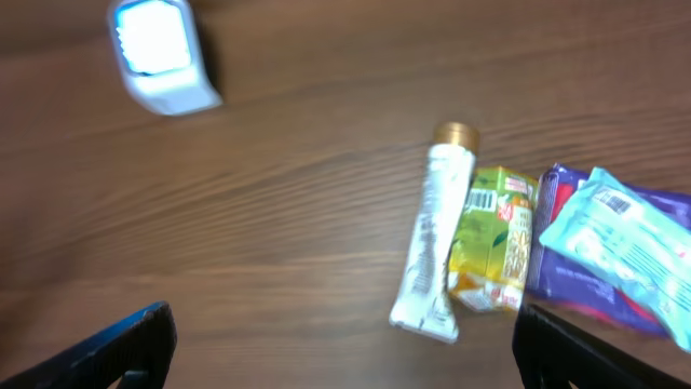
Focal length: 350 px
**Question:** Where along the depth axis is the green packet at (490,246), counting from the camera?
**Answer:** 13.0 in

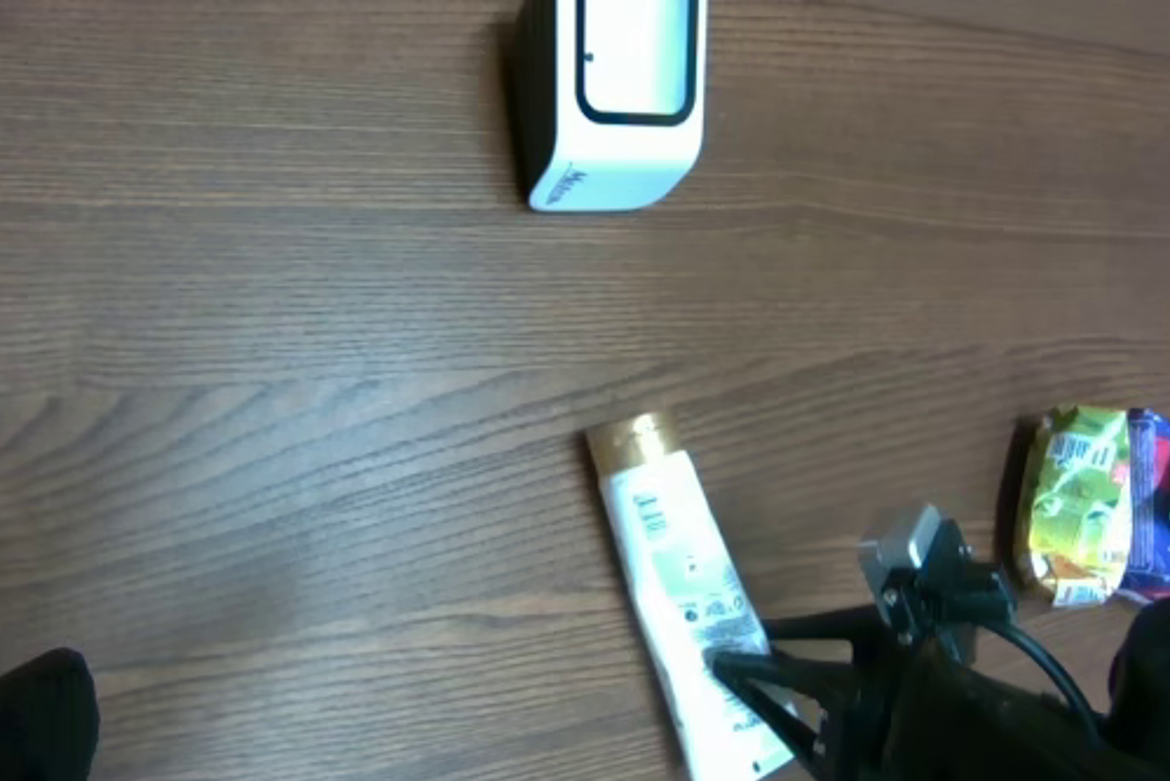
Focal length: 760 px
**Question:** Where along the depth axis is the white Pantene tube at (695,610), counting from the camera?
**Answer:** 15.5 in

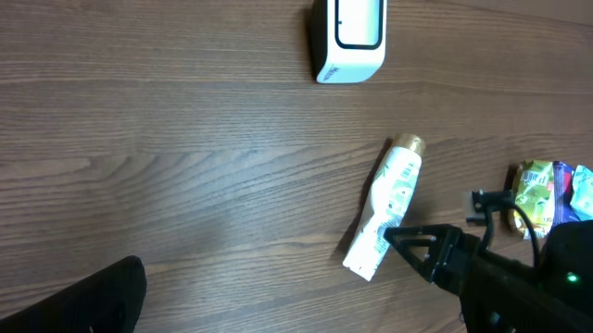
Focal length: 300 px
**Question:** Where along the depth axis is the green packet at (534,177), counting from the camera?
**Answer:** 20.2 in

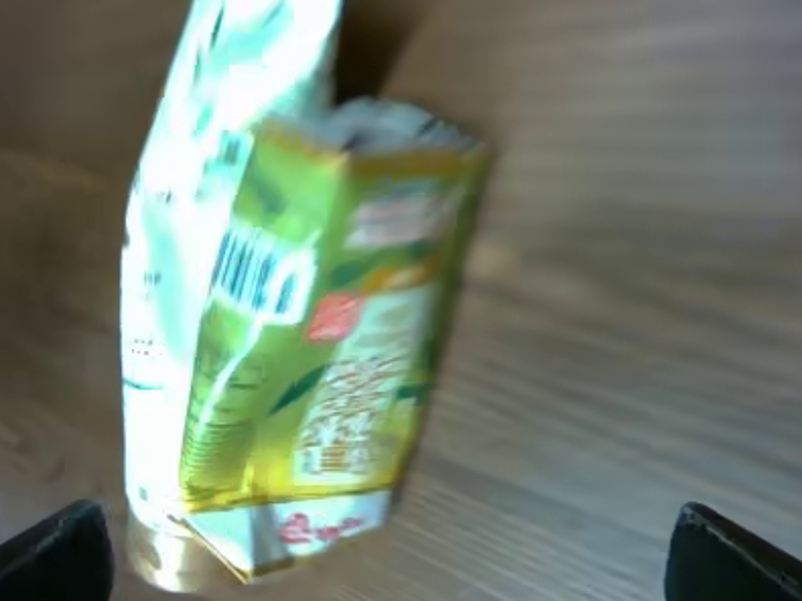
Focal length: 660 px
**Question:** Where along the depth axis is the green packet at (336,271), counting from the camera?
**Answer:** 6.6 in

